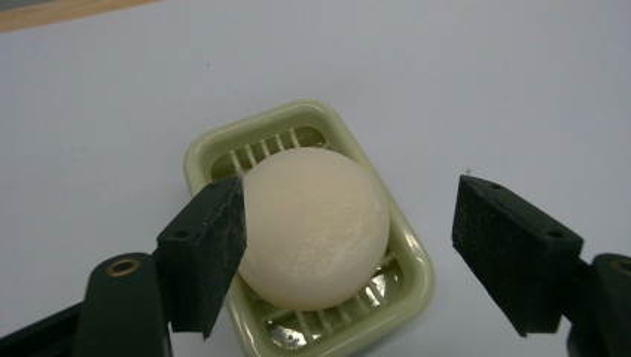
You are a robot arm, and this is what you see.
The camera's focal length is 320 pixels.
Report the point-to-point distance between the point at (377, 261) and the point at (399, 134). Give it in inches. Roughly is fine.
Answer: 4
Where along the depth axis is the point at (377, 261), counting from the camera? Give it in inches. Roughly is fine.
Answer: 5
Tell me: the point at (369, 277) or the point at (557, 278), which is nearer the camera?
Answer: point at (557, 278)
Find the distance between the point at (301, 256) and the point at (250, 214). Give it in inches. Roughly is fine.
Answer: 1
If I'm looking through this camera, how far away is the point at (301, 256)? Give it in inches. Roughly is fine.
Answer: 5
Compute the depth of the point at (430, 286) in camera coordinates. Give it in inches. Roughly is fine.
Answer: 5
